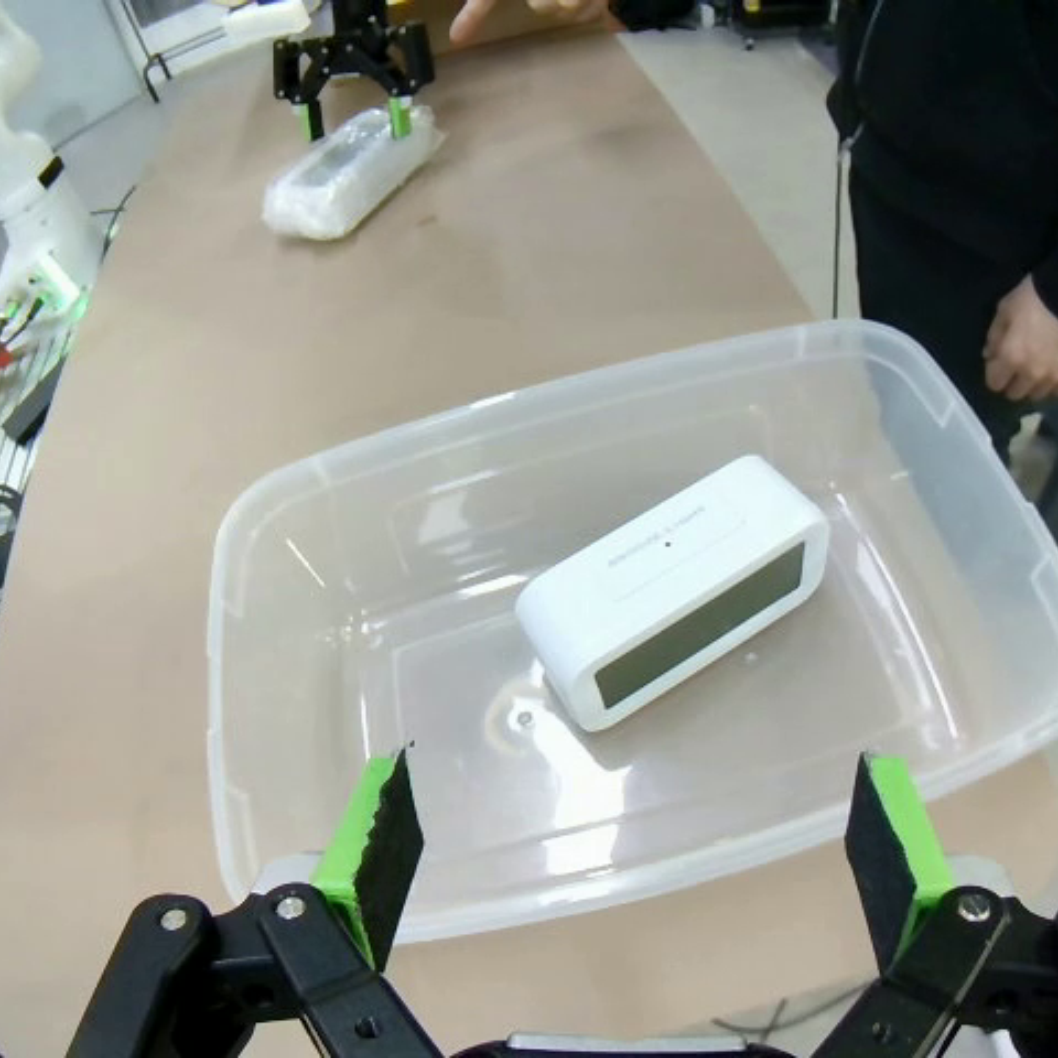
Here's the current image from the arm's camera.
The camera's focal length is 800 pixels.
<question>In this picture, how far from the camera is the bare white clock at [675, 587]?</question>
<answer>31.9 cm</answer>
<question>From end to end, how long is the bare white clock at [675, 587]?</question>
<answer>13.3 cm</answer>
